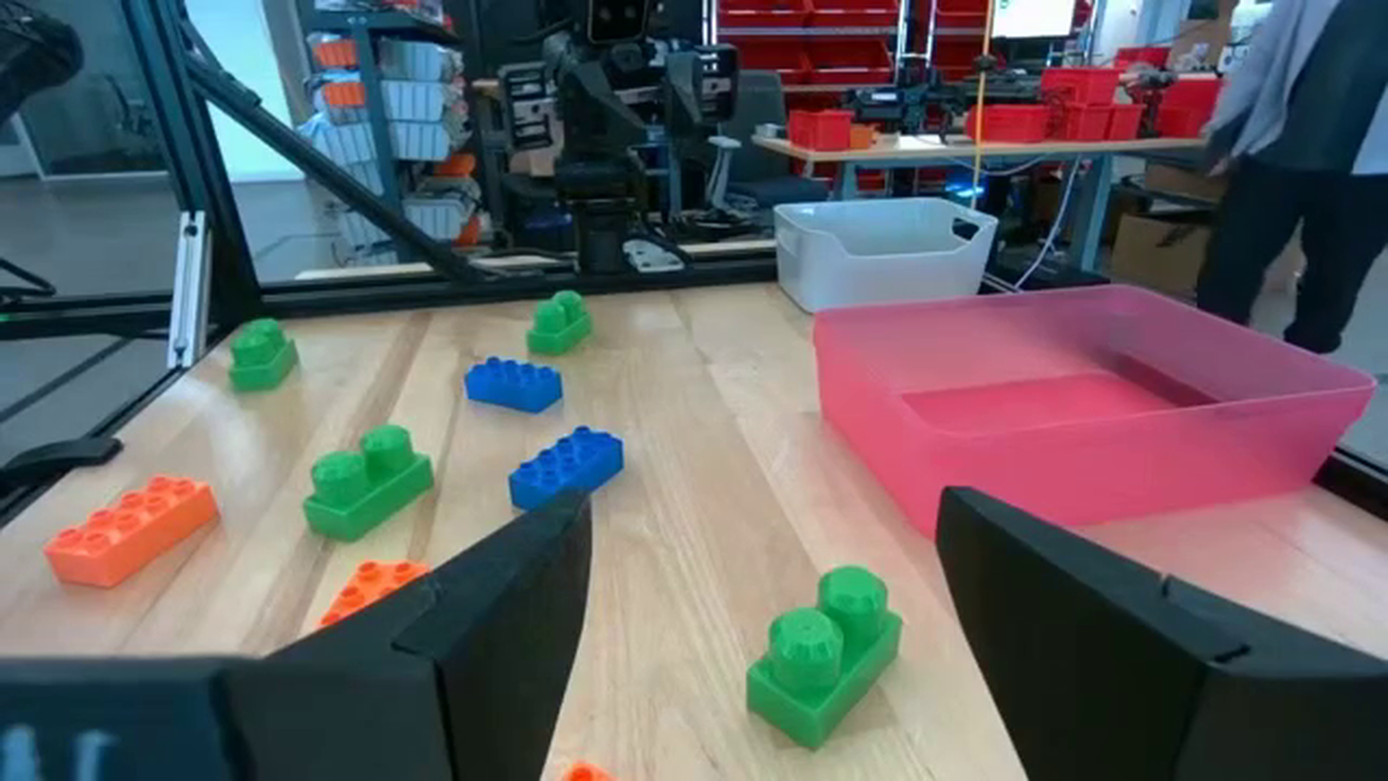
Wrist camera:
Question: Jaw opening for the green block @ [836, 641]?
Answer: 2.5 inches

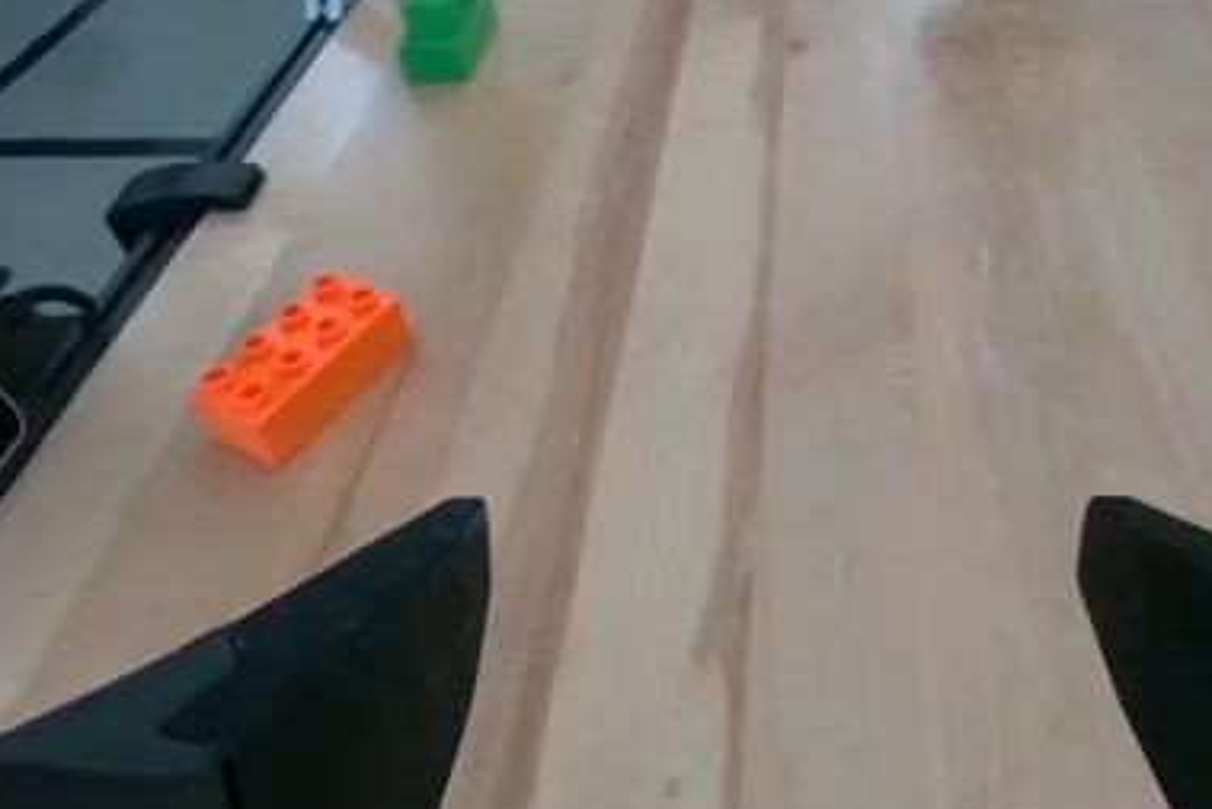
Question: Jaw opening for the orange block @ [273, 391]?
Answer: 1.4 inches

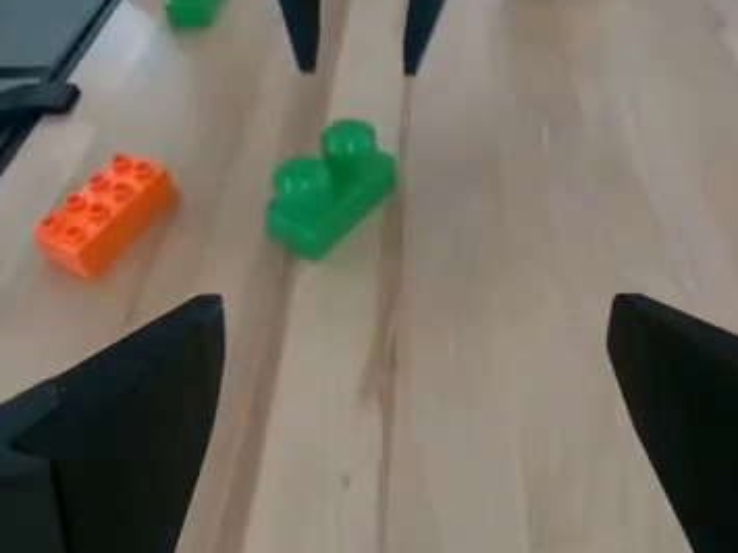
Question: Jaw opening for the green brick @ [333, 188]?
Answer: 1.6 inches

